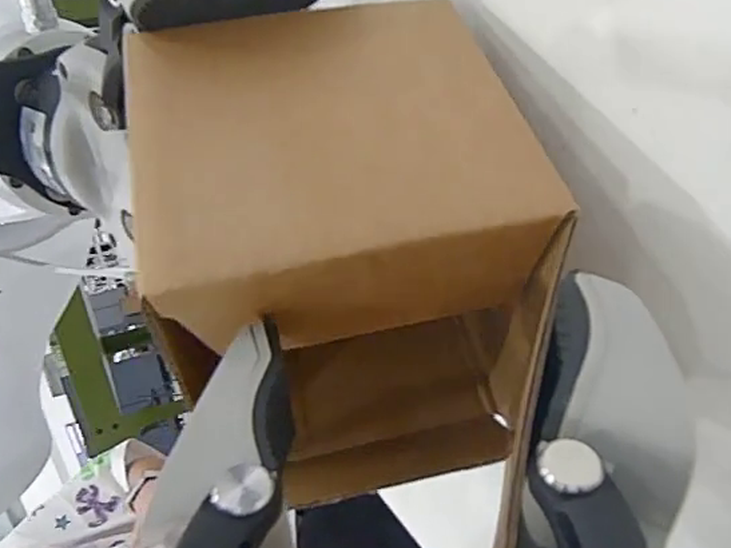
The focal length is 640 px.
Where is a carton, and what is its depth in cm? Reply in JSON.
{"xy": [330, 159], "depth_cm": 12.4}
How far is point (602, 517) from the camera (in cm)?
7.8
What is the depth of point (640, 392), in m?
0.092
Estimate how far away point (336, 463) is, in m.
0.156
